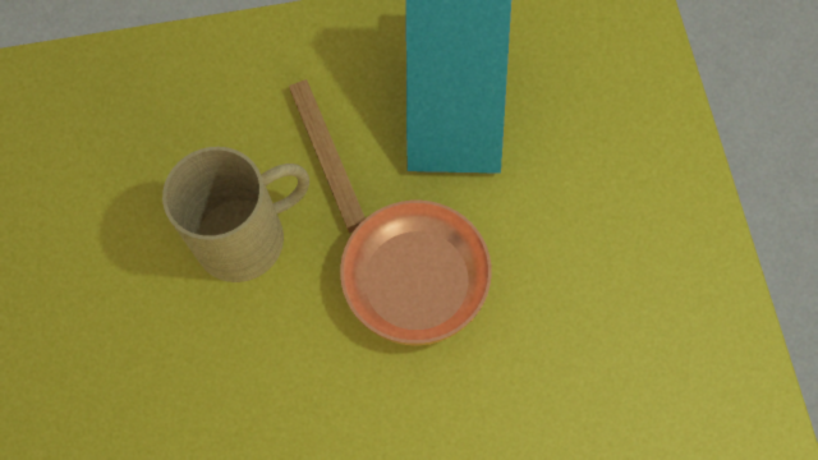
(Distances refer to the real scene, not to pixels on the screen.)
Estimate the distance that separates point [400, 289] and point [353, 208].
8 cm

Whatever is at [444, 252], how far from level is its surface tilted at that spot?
0 deg

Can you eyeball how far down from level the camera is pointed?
69 deg

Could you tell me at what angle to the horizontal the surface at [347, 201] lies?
1 deg

